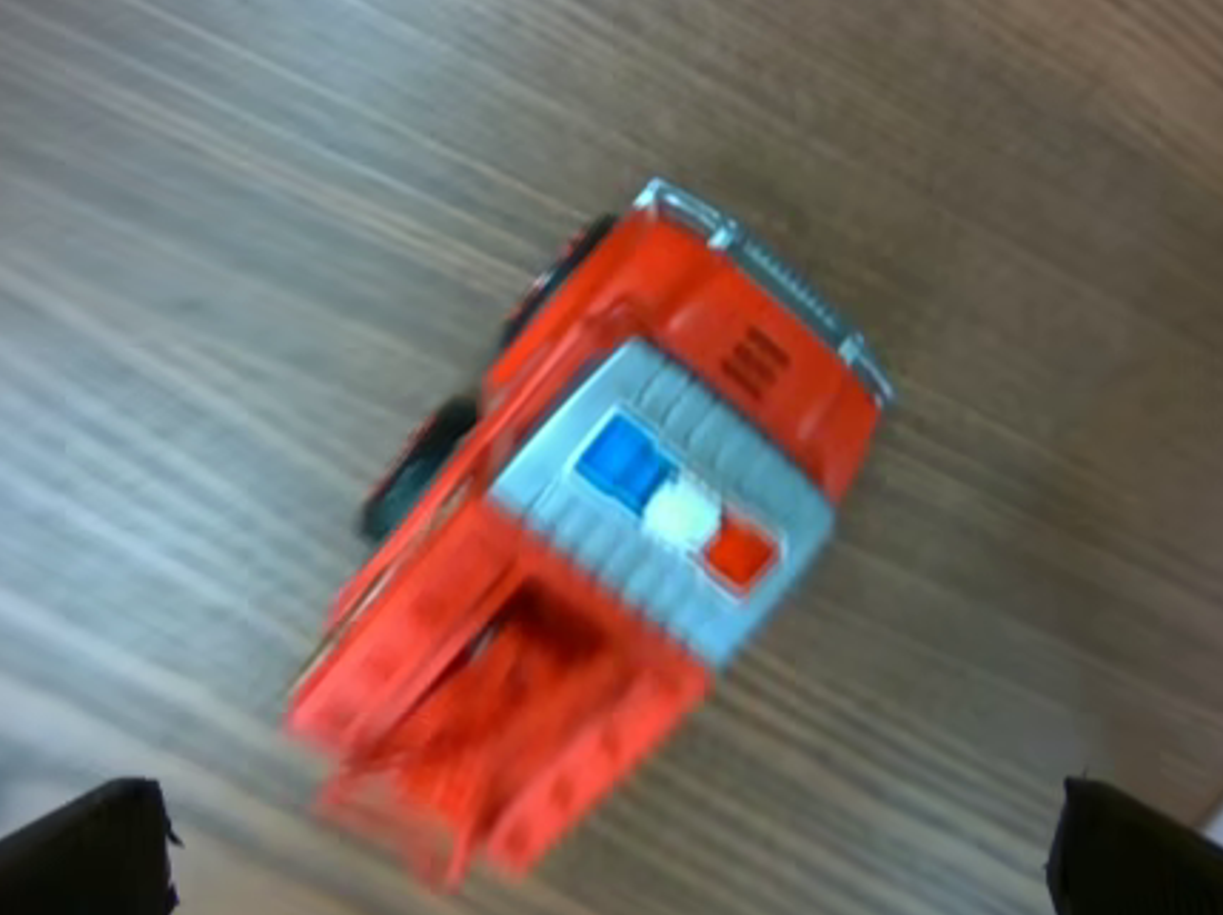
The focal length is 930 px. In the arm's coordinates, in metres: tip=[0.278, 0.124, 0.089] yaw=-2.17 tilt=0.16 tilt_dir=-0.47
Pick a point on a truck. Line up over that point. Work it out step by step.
Truck: pixel (614, 525)
Going straight down, the gripper lands at: (613, 694)
Gap right in the picture ≈ 0.000 m
Gap up in the picture ≈ 0.023 m
Picture right, in the arm's axes = (cos(yaw), sin(yaw)) = (cos(-2.17), sin(-2.17)) = (-0.564, -0.826)
Picture up, in the arm's axes = (-sin(yaw), cos(yaw)) = (0.826, -0.564)
Move = gap right · picture right + gap up · picture up = 0.000 · (-0.564, -0.826) + 0.023 · (0.826, -0.564) = (0.019, -0.013) m
New position = tip + move = (0.278, 0.124) + (0.019, -0.013) = (0.297, 0.111) m
Length of the move = √(0.019² + (-0.013)²) = 0.023 m
Lined up to begin with (within 0.02 m)? 0.023 ≥ 0.02, so no
